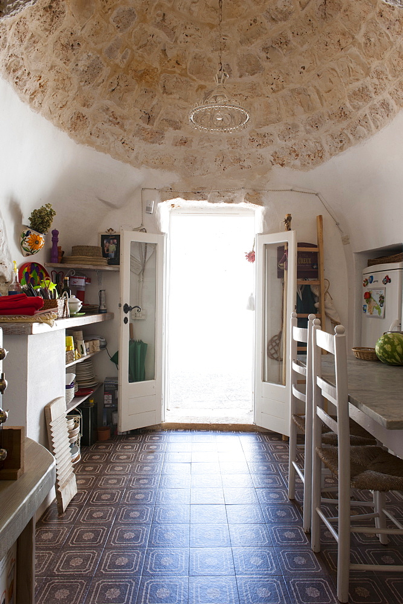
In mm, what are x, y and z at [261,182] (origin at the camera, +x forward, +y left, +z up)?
(4121, -607, 1217)

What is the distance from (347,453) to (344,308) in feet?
8.75

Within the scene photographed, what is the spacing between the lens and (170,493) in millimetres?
2766

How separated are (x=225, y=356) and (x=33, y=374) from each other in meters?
5.09

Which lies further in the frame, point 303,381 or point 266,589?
point 303,381

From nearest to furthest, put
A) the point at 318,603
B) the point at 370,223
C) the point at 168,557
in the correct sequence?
the point at 318,603, the point at 168,557, the point at 370,223

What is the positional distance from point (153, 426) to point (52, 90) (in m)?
3.07

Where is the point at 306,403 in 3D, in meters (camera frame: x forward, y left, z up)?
(2.29, -0.59, -0.57)

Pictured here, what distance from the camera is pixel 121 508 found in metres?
2.56

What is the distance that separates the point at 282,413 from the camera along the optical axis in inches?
152

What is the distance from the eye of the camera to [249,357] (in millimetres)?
7164

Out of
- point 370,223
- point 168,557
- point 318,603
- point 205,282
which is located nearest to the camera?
point 318,603

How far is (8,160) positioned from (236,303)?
5.54m

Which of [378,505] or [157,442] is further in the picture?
[157,442]

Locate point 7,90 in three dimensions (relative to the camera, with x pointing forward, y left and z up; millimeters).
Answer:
(2381, 1137, 1242)

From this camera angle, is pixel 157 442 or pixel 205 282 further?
pixel 205 282

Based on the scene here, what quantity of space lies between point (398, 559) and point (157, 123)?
3.66m

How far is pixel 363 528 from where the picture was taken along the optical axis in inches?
68.8

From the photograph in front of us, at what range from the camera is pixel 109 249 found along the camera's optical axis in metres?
4.09

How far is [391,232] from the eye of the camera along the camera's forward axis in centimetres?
328

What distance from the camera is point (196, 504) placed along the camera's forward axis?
2.62m

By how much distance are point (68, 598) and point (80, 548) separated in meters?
0.37

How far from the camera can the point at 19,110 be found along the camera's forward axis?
101 inches
